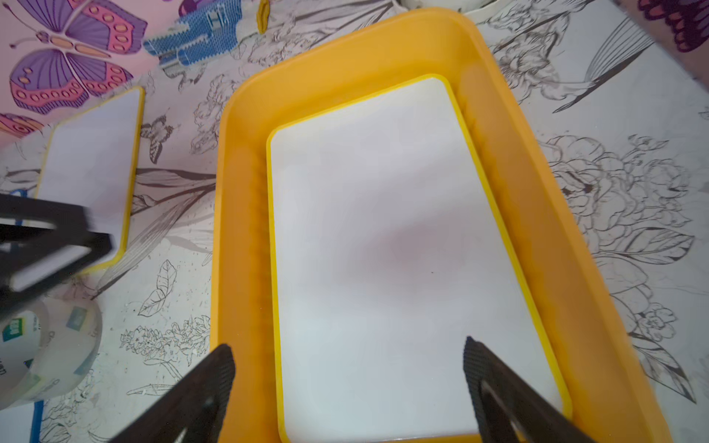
Let me check the distance from the point at 328,76 to the point at 280,408. Give it in cm. -> 30.1cm
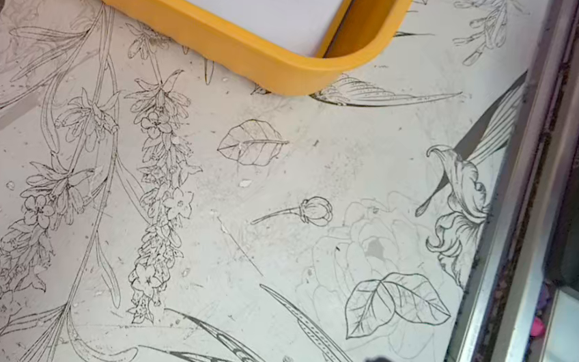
Let me check the distance from the point at 117,230 to the point at 37,237. Give it in cm. -> 5.4cm
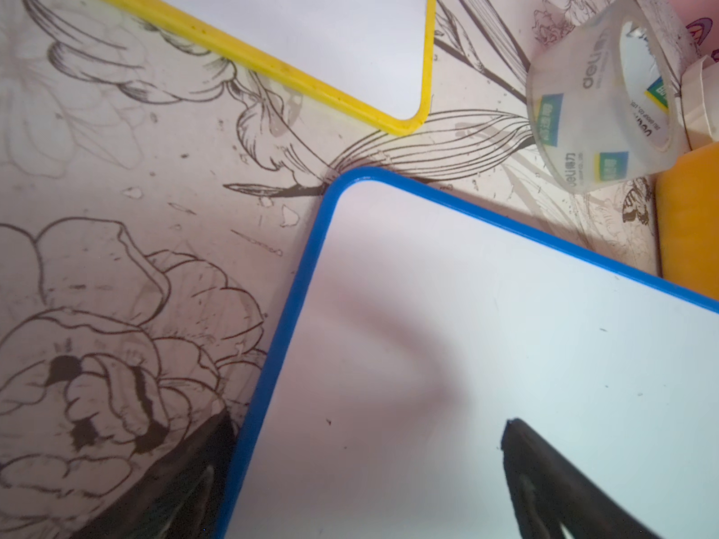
Let me check the distance from the point at 272,258 to the point at 452,214. Give it in cm. -> 7.7cm
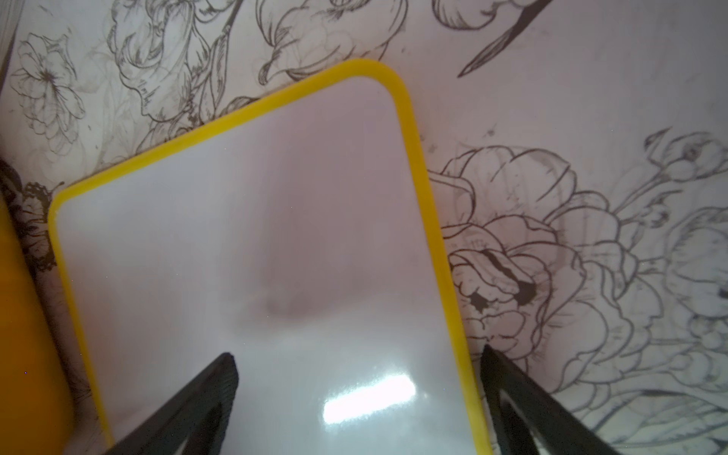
Let me check the distance from the point at 295,349 to the point at 310,25. Give it in cm. -> 13.0cm
